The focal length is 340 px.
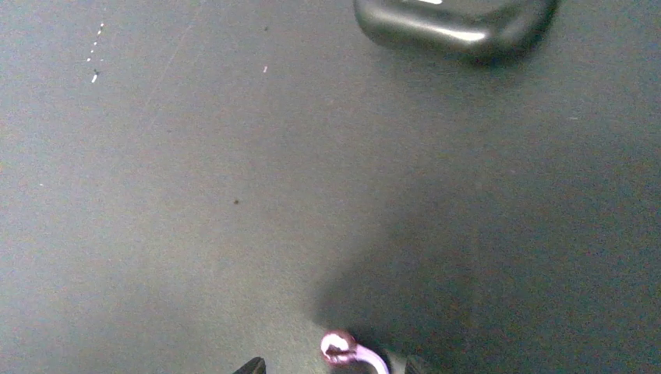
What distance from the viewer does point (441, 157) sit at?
0.12 meters

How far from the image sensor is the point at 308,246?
0.14 meters

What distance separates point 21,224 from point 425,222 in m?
0.30

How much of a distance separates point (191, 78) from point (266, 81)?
5.4 cm

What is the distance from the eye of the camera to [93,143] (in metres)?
0.22

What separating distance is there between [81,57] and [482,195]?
11.40 inches

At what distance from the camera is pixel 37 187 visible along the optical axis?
25.2 cm

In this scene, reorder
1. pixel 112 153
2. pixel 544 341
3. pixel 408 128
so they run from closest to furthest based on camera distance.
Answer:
pixel 544 341, pixel 408 128, pixel 112 153

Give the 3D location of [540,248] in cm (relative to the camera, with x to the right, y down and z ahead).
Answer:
(6.4, 1.8, 10.0)

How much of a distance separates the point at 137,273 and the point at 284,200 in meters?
0.10

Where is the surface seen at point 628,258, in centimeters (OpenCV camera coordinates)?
(8.2, 1.9, 9.1)

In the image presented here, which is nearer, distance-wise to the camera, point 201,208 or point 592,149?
point 592,149

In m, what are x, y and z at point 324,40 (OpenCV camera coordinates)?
(-0.001, -0.065, 0.148)

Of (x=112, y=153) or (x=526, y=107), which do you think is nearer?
(x=526, y=107)

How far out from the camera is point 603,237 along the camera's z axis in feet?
0.31

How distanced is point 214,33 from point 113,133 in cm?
9.6

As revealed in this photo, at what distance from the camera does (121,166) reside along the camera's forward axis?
0.20m

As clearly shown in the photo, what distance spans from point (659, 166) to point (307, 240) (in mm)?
112

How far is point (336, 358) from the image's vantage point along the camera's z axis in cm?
12.5

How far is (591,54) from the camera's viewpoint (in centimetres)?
10.2

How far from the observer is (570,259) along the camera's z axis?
97 mm

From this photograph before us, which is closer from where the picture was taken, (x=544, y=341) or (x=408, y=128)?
(x=544, y=341)

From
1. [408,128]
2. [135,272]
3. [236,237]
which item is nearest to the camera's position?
[408,128]
